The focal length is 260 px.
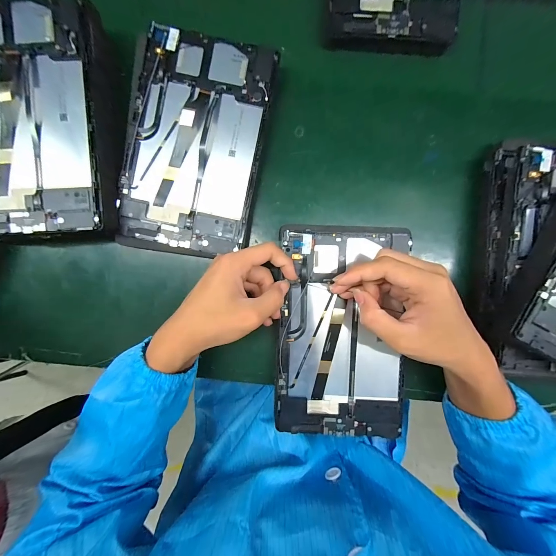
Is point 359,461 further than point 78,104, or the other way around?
point 359,461

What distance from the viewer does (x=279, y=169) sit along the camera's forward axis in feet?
1.067

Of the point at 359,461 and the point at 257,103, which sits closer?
the point at 257,103

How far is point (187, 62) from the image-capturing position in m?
0.292

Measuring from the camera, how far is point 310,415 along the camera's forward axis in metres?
0.309

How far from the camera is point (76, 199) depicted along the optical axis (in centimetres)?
27.0

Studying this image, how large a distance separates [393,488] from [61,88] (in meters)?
0.558

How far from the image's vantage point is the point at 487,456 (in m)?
0.271

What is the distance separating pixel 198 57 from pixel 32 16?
16.4cm

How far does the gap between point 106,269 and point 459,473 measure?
1.744ft

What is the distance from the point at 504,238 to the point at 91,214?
0.450 m

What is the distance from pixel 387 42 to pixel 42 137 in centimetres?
39.7

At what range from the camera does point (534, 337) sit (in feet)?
0.831

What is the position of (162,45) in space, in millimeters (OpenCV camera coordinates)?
(-131, -263, 290)

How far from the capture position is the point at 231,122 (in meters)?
0.297

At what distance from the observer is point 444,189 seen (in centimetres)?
31.9

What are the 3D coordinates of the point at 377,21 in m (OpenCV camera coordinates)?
(0.114, -0.294, 0.296)

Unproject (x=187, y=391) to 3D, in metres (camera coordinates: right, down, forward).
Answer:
(-0.098, 0.122, 0.277)

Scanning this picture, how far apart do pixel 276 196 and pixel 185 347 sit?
207mm

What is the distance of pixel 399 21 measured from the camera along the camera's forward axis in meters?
0.294
